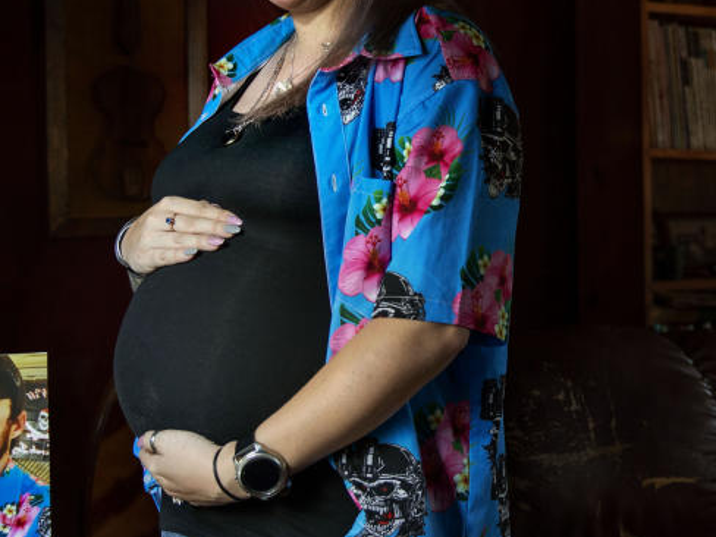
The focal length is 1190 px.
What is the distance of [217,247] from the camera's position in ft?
4.12

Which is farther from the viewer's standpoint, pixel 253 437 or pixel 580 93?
pixel 580 93

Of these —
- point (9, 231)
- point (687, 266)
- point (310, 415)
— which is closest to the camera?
point (310, 415)

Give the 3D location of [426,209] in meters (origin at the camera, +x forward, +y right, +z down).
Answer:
(1.09, 0.06, -0.05)

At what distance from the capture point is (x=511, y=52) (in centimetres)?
292

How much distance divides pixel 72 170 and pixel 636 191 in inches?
49.4

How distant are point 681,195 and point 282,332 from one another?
215cm

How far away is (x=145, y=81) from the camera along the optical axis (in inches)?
100

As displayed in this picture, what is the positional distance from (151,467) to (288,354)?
196 millimetres

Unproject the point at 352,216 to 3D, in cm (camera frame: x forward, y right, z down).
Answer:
(113, 0, -5)

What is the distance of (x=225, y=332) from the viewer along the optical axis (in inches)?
48.3

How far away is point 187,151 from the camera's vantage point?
1.33 m

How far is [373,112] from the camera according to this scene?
1147 millimetres

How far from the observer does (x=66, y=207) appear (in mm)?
2507

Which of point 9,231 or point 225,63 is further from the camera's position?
point 9,231

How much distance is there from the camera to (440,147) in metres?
1.10

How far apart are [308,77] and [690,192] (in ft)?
6.95

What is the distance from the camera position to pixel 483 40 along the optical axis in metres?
1.17

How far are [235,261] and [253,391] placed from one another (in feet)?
0.44

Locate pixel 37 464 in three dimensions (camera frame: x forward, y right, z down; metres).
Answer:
(1.61, -0.41, 0.25)

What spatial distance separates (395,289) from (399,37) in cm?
26

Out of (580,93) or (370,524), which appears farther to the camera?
(580,93)

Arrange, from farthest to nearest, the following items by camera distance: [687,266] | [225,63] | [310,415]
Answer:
[687,266], [225,63], [310,415]
